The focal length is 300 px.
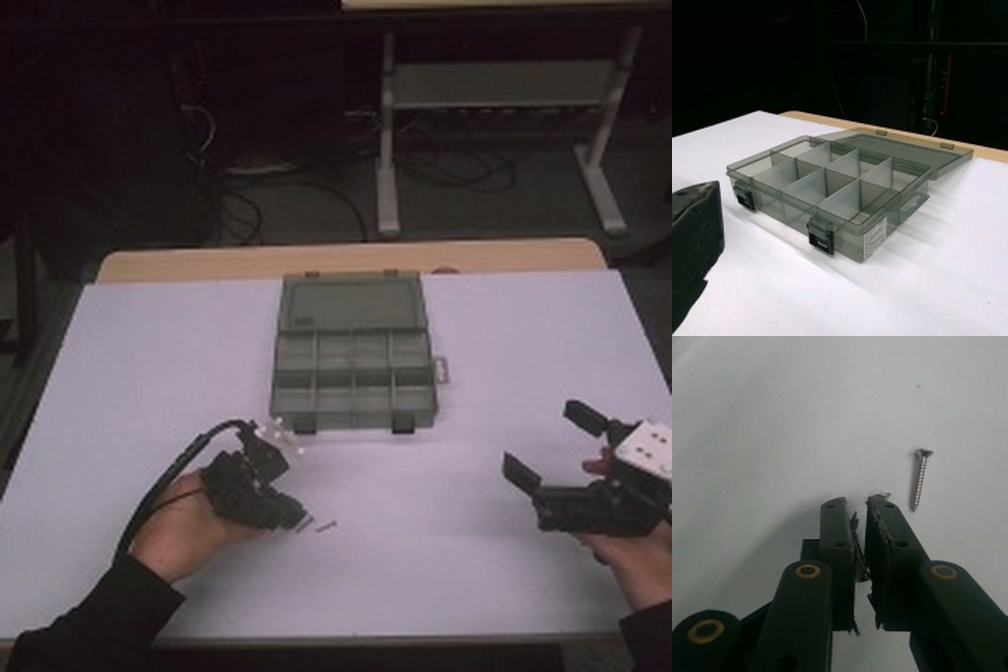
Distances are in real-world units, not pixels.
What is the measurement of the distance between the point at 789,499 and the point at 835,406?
0.041 metres

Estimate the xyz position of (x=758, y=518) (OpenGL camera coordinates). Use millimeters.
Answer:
(-29, -5, -108)

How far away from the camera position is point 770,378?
115 millimetres

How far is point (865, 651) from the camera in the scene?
0.110 metres

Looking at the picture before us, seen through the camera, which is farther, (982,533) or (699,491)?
(982,533)

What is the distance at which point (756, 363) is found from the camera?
11.5cm

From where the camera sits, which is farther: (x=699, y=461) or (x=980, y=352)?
(x=980, y=352)

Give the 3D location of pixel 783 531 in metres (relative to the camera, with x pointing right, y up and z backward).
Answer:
(-0.021, -0.010, -0.109)

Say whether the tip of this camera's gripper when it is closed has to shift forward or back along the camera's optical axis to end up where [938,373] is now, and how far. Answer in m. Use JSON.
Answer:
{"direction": "forward", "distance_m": 0.018}

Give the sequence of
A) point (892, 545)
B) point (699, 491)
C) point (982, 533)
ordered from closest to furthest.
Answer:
point (892, 545), point (699, 491), point (982, 533)

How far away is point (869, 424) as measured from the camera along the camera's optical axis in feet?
0.398

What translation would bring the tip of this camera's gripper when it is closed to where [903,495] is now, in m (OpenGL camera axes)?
(0.018, 0.010, -0.008)

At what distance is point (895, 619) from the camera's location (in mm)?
74

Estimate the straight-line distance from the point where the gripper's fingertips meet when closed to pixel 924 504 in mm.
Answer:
29

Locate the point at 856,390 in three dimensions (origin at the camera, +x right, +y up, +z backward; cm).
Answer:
(0.6, 4.6, -12.2)

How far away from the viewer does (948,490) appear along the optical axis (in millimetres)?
125

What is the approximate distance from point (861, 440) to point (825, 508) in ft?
0.130

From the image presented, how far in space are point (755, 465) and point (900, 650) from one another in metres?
0.087

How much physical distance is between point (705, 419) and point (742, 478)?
0.026m

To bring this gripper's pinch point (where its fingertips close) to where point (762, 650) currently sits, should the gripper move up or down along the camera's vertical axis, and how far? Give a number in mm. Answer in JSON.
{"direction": "down", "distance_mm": 17}

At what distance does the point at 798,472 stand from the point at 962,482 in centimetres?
6.7

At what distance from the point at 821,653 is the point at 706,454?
8.5 cm

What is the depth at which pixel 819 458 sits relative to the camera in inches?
4.54

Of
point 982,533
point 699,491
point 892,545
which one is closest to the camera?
point 892,545

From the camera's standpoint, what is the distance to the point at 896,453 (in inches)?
4.81

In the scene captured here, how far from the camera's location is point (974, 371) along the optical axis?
13.5 centimetres

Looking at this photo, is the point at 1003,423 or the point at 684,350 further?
the point at 1003,423
